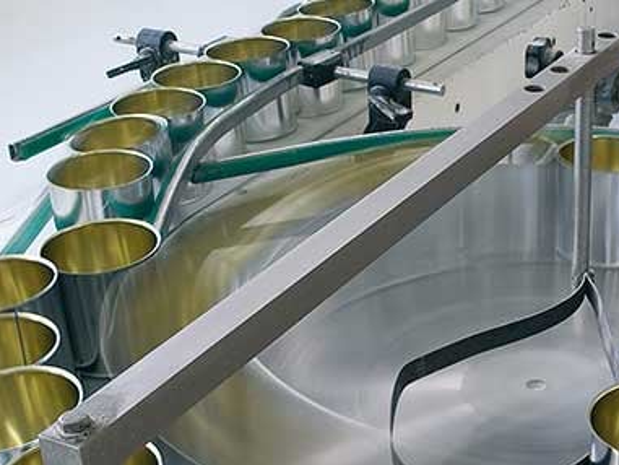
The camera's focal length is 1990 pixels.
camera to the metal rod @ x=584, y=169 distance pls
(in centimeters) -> roughly 142.1 cm
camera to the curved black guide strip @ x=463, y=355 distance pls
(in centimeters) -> roughly 139.1 cm
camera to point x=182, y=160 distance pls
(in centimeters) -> roughly 154.4 cm
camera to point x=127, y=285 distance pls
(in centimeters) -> roughly 136.9 cm
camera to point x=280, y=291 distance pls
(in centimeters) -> roughly 98.8 cm
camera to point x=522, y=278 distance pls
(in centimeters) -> roughly 153.3 cm
